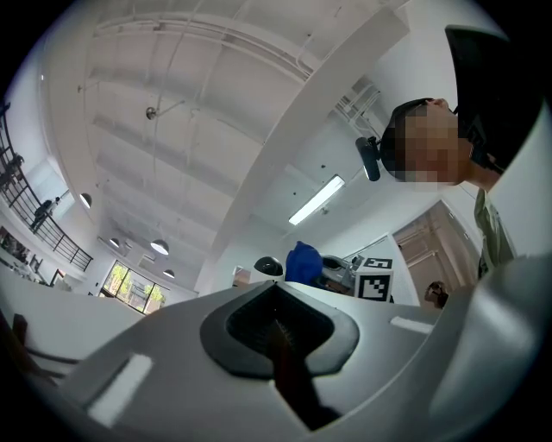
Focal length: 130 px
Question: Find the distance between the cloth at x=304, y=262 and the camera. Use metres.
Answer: 0.27

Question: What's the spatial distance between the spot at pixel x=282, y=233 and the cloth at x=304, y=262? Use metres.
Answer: 3.61

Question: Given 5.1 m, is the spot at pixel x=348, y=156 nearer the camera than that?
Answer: yes

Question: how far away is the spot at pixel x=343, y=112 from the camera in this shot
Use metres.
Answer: 1.35

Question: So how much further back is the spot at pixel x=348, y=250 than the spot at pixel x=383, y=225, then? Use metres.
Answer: 0.40

